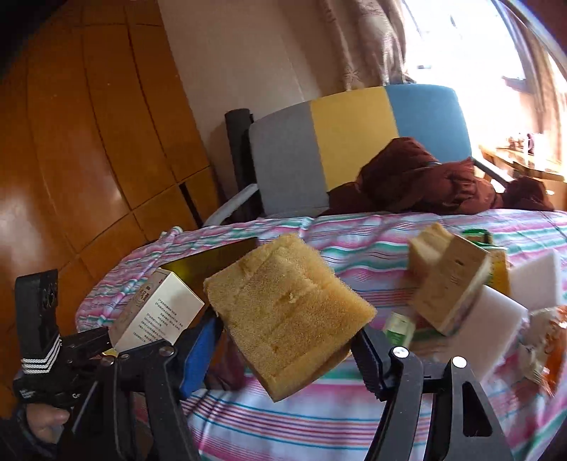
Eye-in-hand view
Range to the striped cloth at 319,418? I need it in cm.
~16 centimeters
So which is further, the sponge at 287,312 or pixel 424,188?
Pixel 424,188
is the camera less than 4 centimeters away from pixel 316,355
No
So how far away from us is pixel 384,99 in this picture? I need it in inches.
~29 inches
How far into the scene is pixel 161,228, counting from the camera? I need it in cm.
~112 centimeters
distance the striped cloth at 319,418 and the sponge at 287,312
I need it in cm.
~15 centimeters
